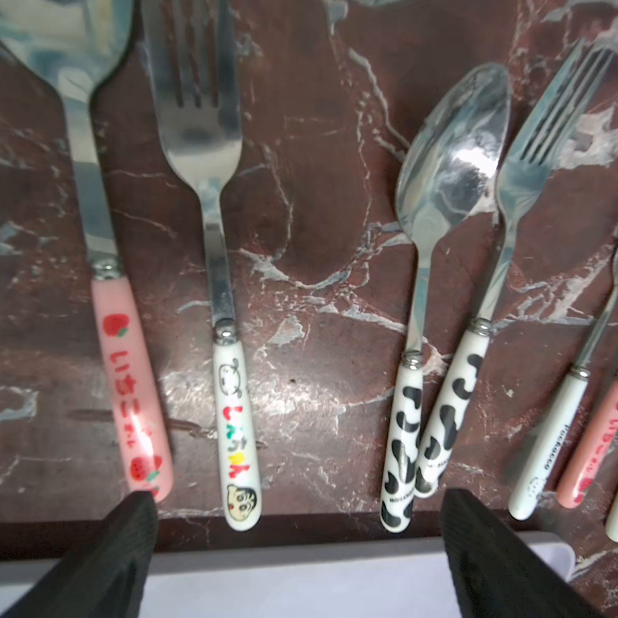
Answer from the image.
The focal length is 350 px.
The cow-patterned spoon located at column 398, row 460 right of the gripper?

Yes.

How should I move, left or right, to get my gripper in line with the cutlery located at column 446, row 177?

right

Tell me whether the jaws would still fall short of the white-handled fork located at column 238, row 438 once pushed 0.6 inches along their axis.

Yes.

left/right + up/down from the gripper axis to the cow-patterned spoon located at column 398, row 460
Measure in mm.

45 to the right, 38 down

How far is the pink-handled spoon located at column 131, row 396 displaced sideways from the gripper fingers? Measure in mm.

53 to the left

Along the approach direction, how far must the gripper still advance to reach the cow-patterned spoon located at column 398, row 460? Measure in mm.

46

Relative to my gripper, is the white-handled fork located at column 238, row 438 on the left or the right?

left

